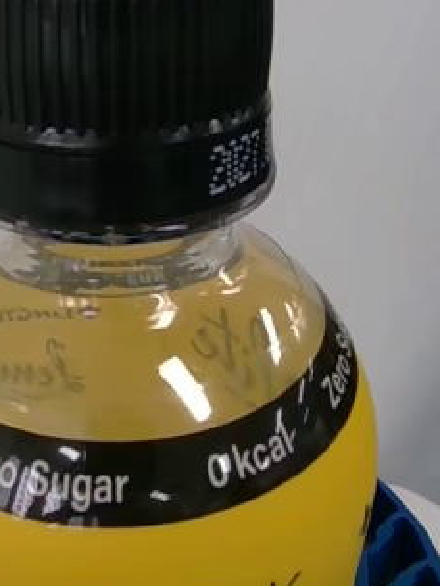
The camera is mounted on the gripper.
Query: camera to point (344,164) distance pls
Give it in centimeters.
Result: Point (344,164) sits about 44.6 cm away.
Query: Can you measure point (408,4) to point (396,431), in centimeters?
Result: Around 40.0 cm.
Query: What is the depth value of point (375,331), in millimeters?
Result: 579 mm, roughly.
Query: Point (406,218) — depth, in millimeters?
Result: Point (406,218) sits about 542 mm away.
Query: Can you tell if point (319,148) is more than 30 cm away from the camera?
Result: Yes.
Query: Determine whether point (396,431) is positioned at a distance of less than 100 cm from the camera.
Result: Yes.
